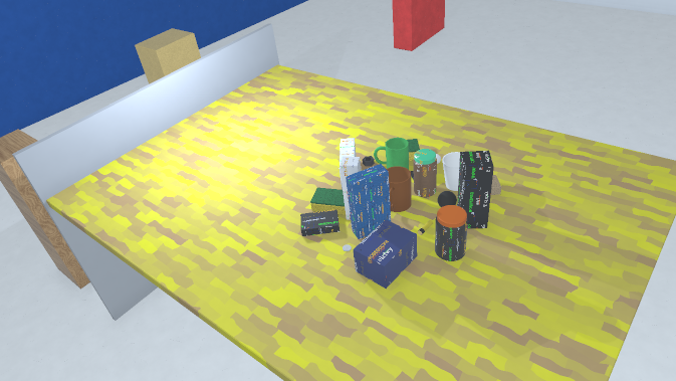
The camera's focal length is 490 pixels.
Query: Estimate the distance that separates the box at <475, 186> and the jar at <425, 173>.
Result: ~0.6 feet
Query: Using depth, how far is pixel <457, 218> from pixel <557, 297>?
Result: 0.9 feet or so.
Query: Could you estimate how far the box at <475, 186> is from the camera?
Result: The box at <475, 186> sits about 3.9 feet away.
Query: What's the as-the-crow-flies distance from pixel <193, 227> to pixel <421, 237>?
Result: 2.1 feet or so.
